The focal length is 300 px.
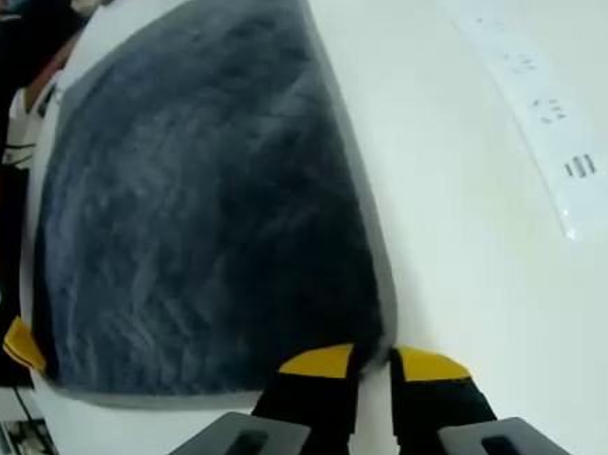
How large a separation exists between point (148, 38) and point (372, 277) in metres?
0.34

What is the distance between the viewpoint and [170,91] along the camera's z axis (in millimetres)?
209

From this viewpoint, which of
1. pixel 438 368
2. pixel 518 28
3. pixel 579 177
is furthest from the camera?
pixel 518 28

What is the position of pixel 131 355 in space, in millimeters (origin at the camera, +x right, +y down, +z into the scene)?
(-123, 87, 167)

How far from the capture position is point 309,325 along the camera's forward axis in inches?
5.21

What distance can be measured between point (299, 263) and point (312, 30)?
0.17m

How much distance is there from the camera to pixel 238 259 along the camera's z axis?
15.8cm

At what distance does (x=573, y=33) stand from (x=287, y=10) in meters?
0.26

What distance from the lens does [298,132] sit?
166 millimetres

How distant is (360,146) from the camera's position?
16.3cm

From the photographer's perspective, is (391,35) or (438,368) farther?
(391,35)

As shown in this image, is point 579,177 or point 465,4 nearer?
point 579,177

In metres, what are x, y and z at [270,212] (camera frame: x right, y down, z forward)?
(-0.018, -0.008, 0.159)

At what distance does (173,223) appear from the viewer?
0.17 meters

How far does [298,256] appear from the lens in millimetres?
150

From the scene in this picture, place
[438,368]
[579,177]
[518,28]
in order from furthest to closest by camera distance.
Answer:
[518,28], [579,177], [438,368]

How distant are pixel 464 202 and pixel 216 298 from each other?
143 millimetres

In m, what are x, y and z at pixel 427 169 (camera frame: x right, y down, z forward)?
(0.067, -0.032, 0.151)

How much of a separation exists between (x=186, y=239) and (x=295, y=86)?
4.56 inches

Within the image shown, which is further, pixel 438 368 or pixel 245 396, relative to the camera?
pixel 245 396

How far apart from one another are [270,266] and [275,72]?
12.7 centimetres

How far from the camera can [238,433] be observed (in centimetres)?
5.8

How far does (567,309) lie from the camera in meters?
0.11
